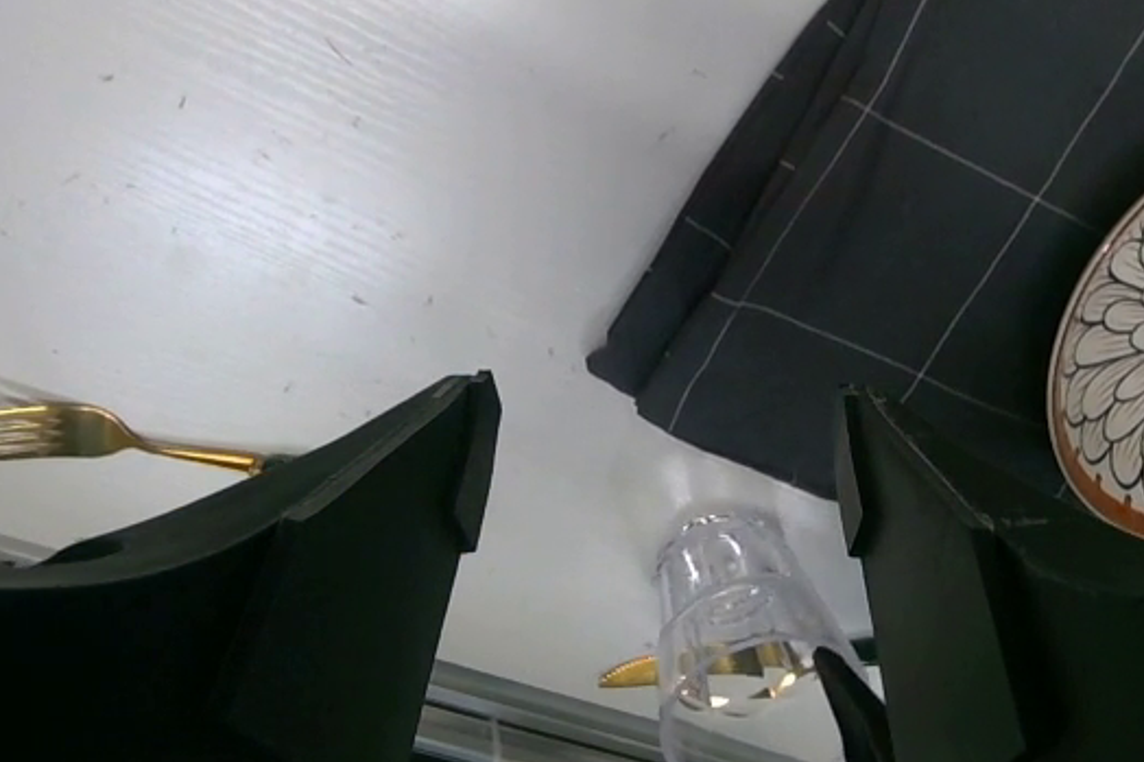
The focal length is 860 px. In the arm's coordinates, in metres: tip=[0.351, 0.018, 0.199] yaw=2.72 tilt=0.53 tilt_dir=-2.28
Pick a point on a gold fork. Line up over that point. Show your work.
Gold fork: pixel (42, 429)
Going straight down, the gripper lands at: (600, 166)
Offset right in the image ≈ -0.221 m
Offset up in the image ≈ -0.099 m
Image right, in the arm's axes = (cos(yaw), sin(yaw)) = (cos(2.72), sin(2.72)) = (-0.912, 0.409)
Image up, in the arm's axes = (-sin(yaw), cos(yaw)) = (-0.409, -0.912)
Move = offset right · image right + offset up · image up = -0.221 · (-0.912, 0.409) + (-0.099) · (-0.409, -0.912) = (0.242, 0.000) m
Goal = tip + move = (0.351, 0.018) + (0.242, 0.000) = (0.593, 0.018) m
Distance to move = √(0.242² + 0.000²) = 0.242 m
Lined up to begin with (within 0.02 m)? 0.242 ≥ 0.02, so no
